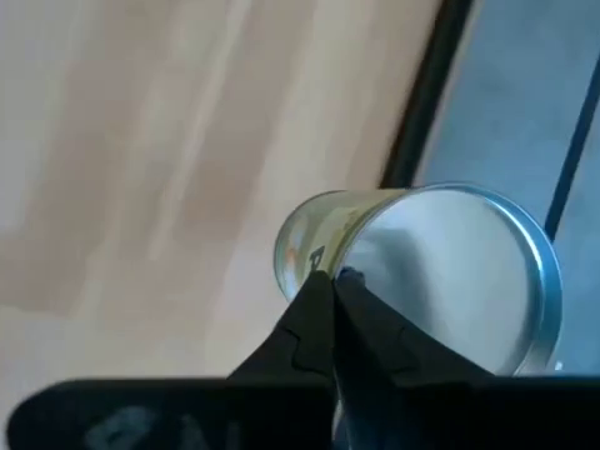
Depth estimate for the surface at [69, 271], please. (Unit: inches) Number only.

10.6

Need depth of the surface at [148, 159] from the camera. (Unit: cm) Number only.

27.6

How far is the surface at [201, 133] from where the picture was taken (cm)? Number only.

28.7

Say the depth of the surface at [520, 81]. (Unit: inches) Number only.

55.9

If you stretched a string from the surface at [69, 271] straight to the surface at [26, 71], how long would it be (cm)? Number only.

13.1

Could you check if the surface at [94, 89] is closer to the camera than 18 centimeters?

No

